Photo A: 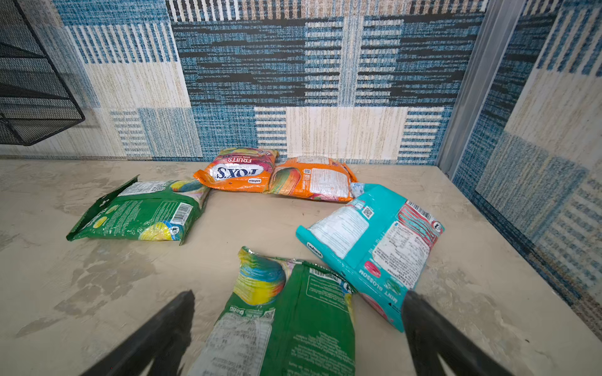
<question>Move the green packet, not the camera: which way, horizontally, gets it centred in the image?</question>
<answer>Right.</answer>
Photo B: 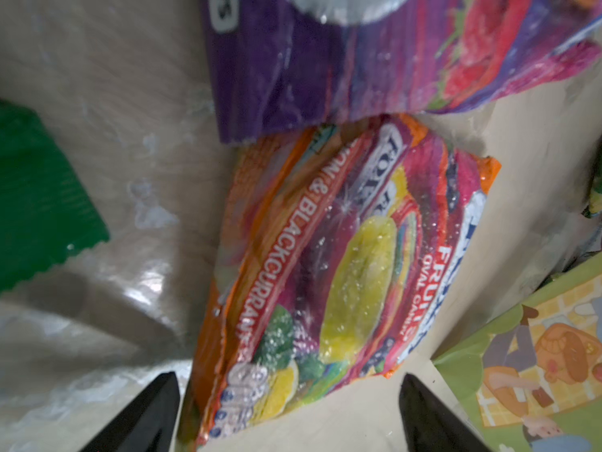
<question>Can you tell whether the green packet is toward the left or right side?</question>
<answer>Left.</answer>
